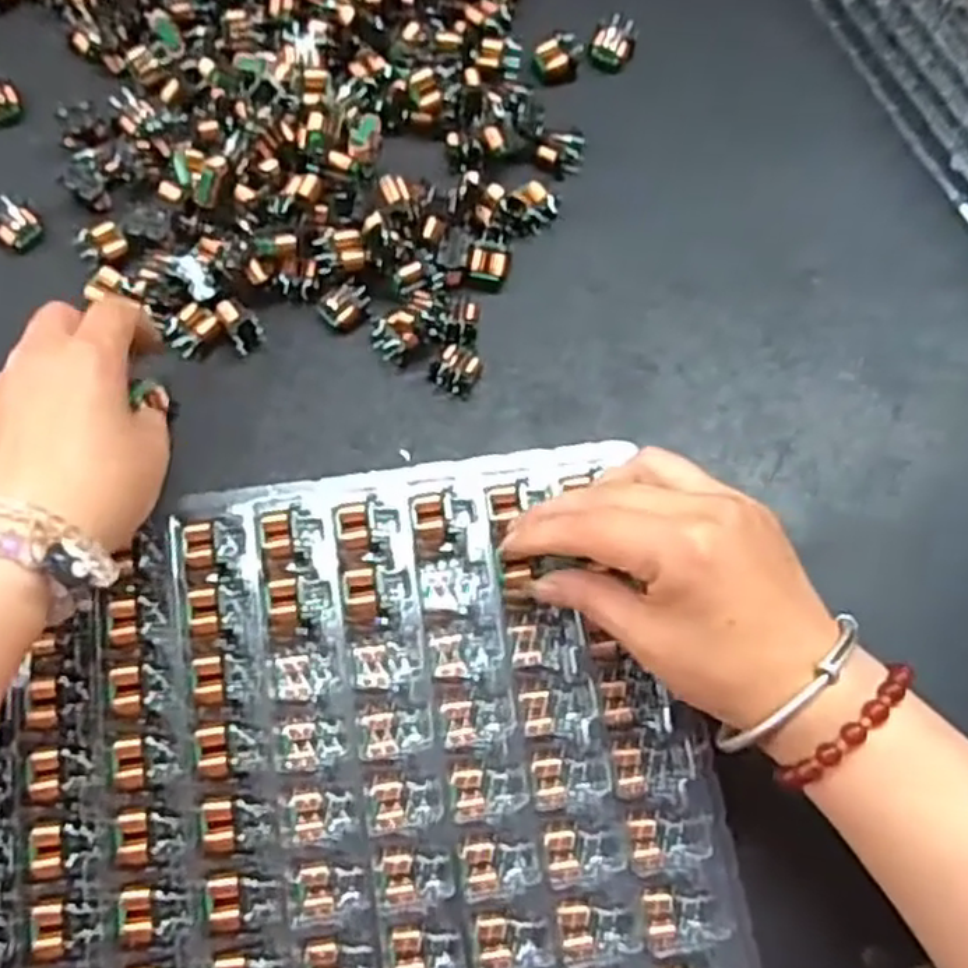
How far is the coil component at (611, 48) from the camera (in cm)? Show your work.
Endpoints: (613, 15), (613, 74)
True size ≈ 3.1 cm
Size in the image = 74 - 15 = 59 px
Focal length ≈ 920 px
Distance = focal length * true size / size in the image = 920 * 3.1 / 59 = 48.3 cm
